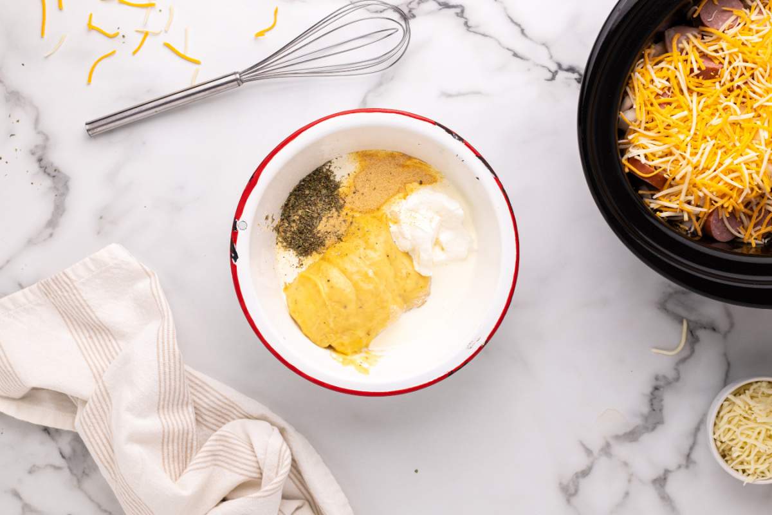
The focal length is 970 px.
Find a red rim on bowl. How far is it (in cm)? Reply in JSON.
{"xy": [236, 235], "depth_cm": 65.9}
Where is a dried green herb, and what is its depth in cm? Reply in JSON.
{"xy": [310, 212], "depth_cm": 70.4}
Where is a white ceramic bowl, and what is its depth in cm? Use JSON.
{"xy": [446, 303], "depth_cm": 71.8}
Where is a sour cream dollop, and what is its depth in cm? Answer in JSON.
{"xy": [429, 228], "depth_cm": 69.7}
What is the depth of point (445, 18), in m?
0.735
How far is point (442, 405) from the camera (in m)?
0.750
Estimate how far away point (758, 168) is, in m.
0.628
